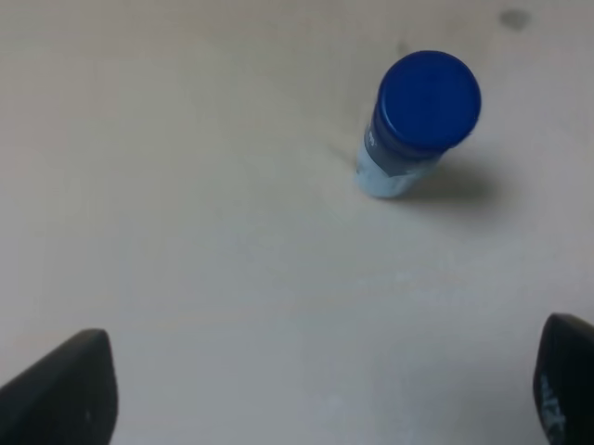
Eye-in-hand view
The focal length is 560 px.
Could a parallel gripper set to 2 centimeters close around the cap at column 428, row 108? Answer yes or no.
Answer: no
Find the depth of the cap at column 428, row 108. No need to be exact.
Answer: 0.28 meters
